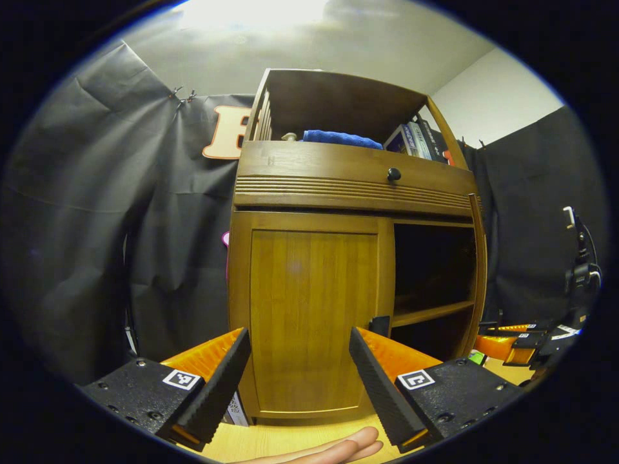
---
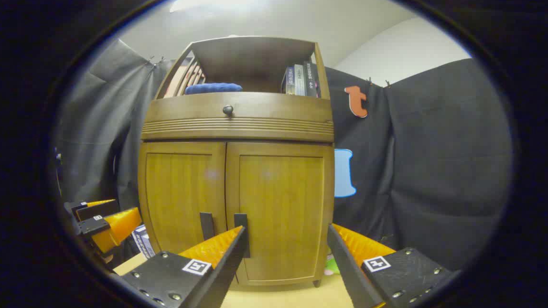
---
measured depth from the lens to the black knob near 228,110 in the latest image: 13.6 inches.
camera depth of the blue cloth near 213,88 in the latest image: 15.5 inches.
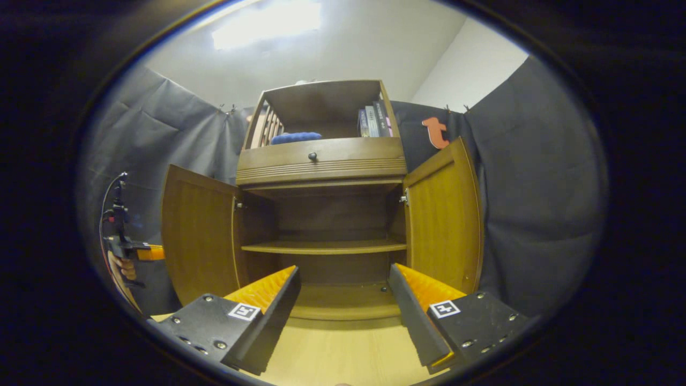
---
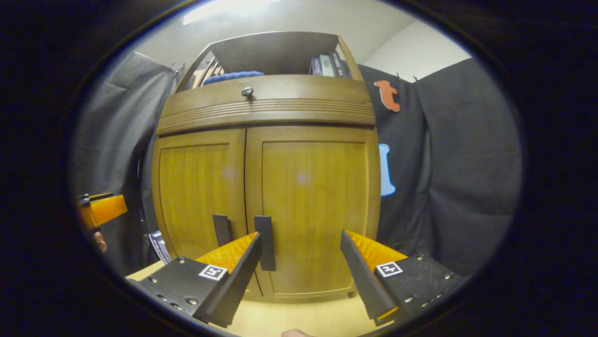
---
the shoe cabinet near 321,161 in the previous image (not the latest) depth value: 19.7 inches.
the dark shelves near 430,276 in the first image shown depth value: 22.8 inches.
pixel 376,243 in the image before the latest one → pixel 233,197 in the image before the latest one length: 21.0 inches.
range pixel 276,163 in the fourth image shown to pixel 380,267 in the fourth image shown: 9.5 inches.
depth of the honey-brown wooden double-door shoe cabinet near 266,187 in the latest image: 10.6 inches.
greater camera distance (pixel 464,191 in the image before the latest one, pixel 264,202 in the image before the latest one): Pixel 264,202 in the image before the latest one.
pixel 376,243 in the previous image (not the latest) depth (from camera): 23.8 inches.
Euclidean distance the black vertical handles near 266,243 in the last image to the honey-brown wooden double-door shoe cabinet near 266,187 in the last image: 4.7 inches.
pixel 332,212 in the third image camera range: 33.4 inches.
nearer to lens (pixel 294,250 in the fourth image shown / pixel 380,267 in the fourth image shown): Pixel 380,267 in the fourth image shown.
